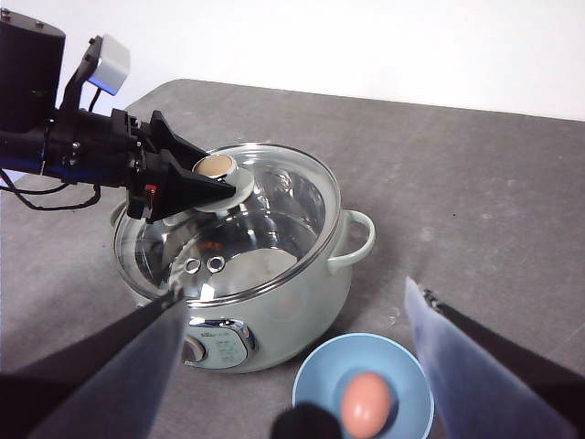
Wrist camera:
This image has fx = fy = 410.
The vector from pixel (430,212) to the egg at (366,404) has a length of 30.1 cm.
Looking at pixel (97,298) and pixel (313,291), the camera sits closer to pixel (313,291).
The distance between the lens and the egg at (366,404) is 36.3 cm.
Between pixel (175,111) and pixel (508,187), the object deeper in the scene is pixel (175,111).
Along the camera's viewing axis, pixel (483,238) is 52.8 cm out.
Measured point to point, pixel (97,298) and pixel (483,238) are 51.0 cm apart.
The estimated depth of pixel (481,187) from the camera is 59.6 cm.
Pixel (430,212) has a depth from the camera of 57.7 cm.
